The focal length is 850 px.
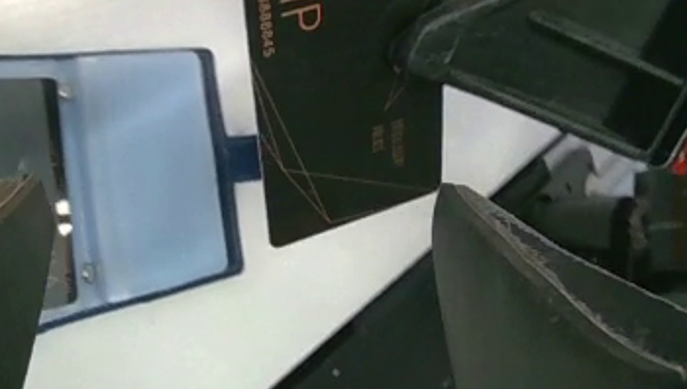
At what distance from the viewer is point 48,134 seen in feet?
1.019

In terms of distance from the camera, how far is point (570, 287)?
3.85 inches

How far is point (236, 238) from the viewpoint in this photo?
1.241ft

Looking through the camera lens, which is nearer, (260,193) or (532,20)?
(532,20)

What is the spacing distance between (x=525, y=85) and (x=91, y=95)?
0.179 m

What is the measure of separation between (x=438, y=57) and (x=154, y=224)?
0.174 metres

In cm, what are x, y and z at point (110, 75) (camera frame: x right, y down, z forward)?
(-9.5, -4.8, 33.6)

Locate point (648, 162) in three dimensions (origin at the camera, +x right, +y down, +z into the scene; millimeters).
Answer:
(82, -9, 240)

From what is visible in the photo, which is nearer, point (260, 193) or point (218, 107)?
point (218, 107)

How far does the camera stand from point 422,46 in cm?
20.6

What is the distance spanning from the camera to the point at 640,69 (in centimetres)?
23.5

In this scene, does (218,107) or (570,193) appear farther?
(570,193)

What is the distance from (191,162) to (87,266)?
66 millimetres

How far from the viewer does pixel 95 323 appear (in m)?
0.334

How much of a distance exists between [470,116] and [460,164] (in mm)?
34

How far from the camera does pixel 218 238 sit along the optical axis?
1.213ft

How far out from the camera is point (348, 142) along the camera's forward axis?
0.220 meters

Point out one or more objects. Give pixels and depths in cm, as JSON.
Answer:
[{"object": "card holder", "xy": [138, 164], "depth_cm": 34.1}]
